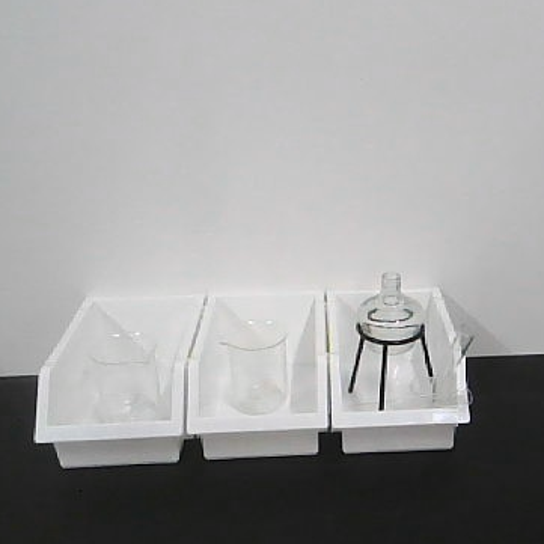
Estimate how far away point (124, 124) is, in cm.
90.1
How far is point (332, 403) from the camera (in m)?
0.829
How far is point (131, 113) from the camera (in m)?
0.897
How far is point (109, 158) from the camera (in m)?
0.912
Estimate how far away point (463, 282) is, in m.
1.015
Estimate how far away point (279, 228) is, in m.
0.963
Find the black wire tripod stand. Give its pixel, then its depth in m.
(385, 344), 0.866 m
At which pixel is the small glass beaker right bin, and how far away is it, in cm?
(449, 368), 84.1 cm
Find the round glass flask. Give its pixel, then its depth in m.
(388, 323), 0.873 m
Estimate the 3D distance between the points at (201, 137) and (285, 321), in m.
0.263
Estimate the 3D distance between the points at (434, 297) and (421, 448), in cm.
23.0
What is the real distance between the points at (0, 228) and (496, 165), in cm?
63.5
